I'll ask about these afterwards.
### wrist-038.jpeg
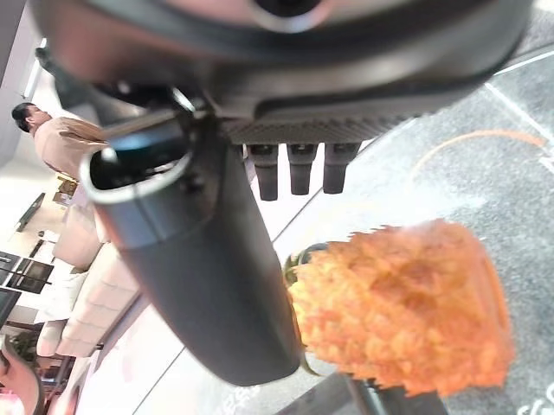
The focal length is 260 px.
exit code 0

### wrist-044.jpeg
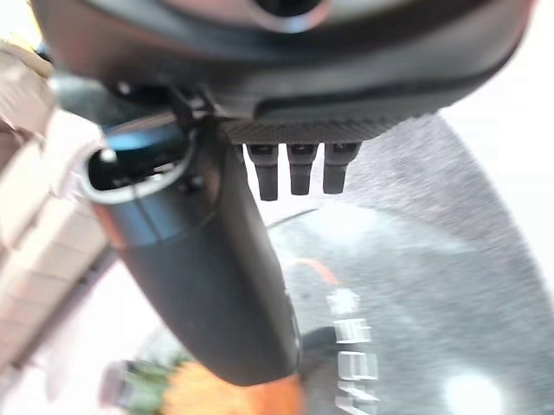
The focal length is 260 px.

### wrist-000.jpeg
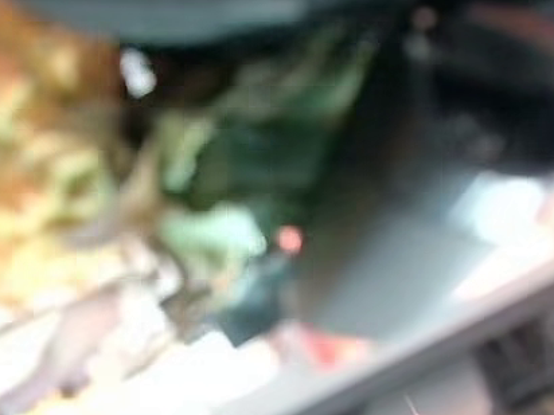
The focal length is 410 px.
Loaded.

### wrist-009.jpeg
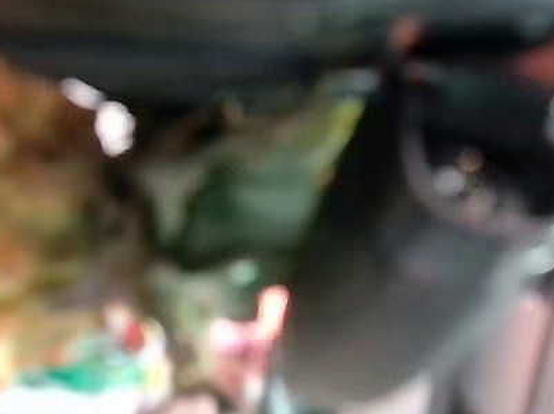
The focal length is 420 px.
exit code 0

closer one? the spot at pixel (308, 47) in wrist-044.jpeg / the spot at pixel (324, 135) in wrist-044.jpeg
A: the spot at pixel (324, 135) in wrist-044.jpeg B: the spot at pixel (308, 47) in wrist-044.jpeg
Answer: B
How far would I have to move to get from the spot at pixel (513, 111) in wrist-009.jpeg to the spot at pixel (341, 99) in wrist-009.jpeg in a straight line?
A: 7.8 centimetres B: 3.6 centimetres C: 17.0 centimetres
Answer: B
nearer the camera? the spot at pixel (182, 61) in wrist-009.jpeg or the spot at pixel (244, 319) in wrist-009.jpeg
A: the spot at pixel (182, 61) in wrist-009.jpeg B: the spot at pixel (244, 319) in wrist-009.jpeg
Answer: A
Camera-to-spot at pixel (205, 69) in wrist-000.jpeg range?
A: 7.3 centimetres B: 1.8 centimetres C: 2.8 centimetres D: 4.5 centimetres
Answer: A
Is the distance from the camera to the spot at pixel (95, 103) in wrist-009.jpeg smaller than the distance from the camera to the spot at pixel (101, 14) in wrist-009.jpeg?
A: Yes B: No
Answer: B
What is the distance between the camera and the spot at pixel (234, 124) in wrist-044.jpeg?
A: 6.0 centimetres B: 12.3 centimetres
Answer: A
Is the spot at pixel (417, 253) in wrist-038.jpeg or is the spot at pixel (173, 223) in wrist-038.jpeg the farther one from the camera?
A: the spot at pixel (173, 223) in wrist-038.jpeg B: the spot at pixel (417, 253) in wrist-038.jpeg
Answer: B
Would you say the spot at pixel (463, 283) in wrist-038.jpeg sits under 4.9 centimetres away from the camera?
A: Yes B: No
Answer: B
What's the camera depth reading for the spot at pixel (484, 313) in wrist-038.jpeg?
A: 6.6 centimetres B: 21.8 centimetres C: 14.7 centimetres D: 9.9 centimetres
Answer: D
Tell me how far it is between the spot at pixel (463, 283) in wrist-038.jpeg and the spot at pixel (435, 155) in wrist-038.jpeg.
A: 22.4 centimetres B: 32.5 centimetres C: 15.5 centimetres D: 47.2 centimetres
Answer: C
